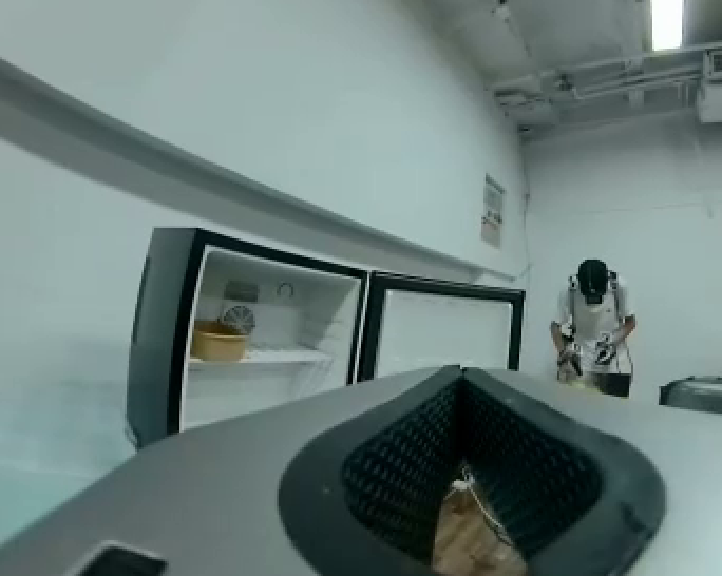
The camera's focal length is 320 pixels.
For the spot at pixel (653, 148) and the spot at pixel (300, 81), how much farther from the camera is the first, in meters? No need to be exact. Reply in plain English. The spot at pixel (653, 148) sits 0.7 m further back.
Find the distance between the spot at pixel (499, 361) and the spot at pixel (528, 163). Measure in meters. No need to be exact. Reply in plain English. Around 2.6 m.
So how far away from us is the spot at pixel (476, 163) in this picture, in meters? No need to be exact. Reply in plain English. The camera is 2.0 m from the spot at pixel (476, 163).
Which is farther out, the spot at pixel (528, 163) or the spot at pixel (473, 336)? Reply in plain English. The spot at pixel (528, 163) is further.
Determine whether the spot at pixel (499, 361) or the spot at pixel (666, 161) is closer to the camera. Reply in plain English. The spot at pixel (499, 361), I think.
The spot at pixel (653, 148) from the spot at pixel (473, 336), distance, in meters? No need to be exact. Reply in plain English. Estimated: 2.7 m.
